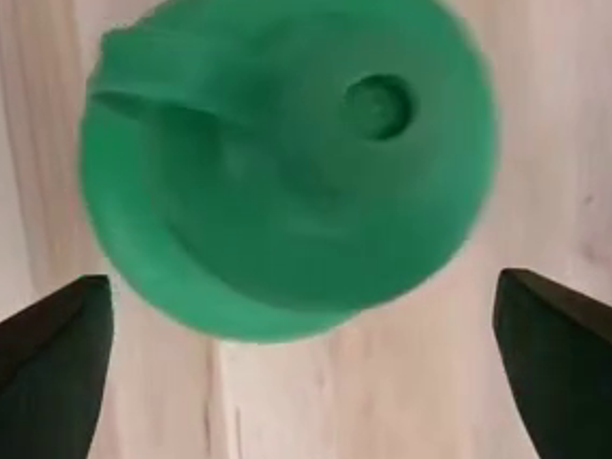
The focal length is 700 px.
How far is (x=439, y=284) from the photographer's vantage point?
27.0 centimetres

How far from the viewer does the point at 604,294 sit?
270 millimetres

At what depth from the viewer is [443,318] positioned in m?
0.272

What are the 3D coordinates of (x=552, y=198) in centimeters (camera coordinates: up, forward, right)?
(1.2, 26.6, 9.1)

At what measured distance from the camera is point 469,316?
0.893 ft

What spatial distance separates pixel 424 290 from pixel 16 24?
7.37 inches

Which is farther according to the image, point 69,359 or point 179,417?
point 179,417

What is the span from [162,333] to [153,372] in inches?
0.64

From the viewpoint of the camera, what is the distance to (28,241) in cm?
27.1

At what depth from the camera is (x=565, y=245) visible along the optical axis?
10.55 inches

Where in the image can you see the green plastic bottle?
[290, 144]

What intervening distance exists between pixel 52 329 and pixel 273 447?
0.693ft

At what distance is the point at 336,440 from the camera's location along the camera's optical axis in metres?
0.280

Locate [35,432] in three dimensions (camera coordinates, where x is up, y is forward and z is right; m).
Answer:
(-0.023, 0.078, -0.031)

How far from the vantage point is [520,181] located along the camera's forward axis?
265 mm

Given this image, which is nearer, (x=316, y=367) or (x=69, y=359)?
(x=69, y=359)

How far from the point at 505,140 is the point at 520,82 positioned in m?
0.022

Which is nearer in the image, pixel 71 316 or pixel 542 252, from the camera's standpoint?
pixel 71 316
